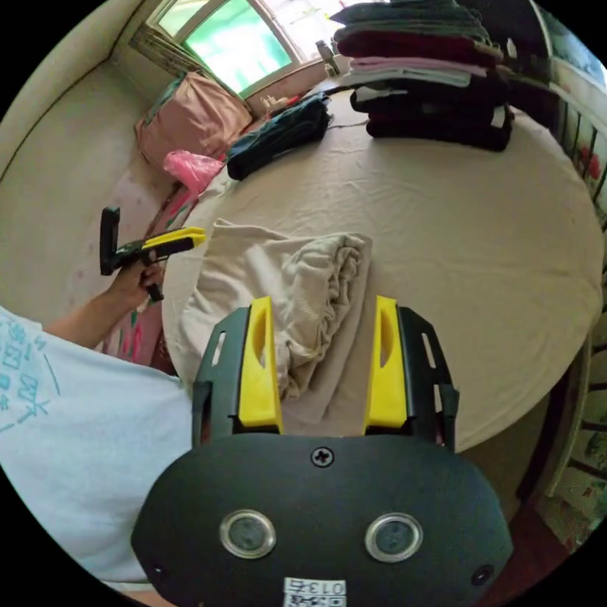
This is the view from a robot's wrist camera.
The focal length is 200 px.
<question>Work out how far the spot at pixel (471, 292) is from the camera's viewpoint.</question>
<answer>23.3 cm</answer>
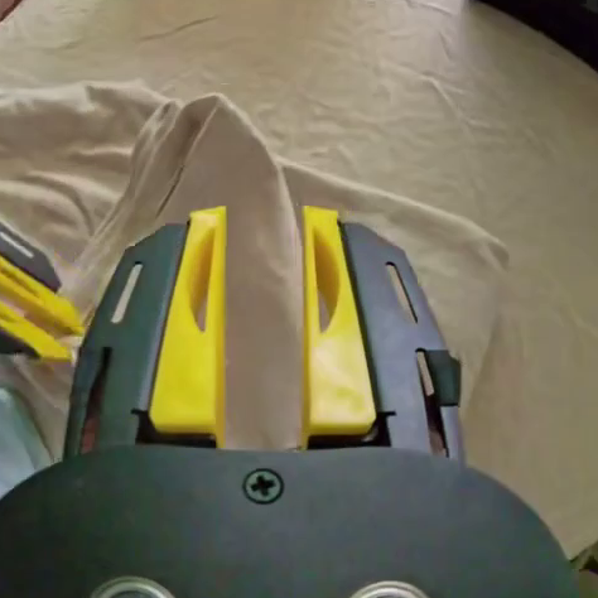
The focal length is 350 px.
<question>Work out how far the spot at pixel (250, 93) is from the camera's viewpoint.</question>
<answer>38.0 cm</answer>
